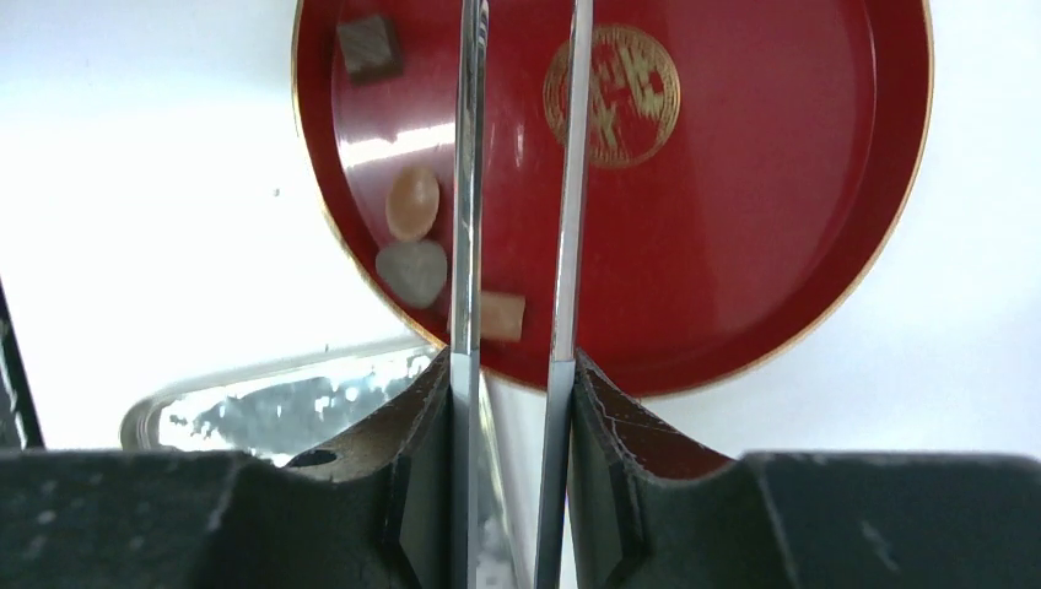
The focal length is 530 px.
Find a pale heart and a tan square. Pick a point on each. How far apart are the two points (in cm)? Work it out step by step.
Pale heart: at (413, 271), depth ≈ 25.2 cm
Tan square: at (501, 314), depth ≈ 25.9 cm
Offset across the image ≈ 4.7 cm
Depth offset = 25.9 - 25.2 = 0.7 cm
Straight-line distance = √(offset across the image² + depth offset²) = √(4.7² + 0.7²) = 4.8 cm
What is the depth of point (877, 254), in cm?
25.8
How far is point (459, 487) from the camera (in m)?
0.11
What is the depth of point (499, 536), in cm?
28.3
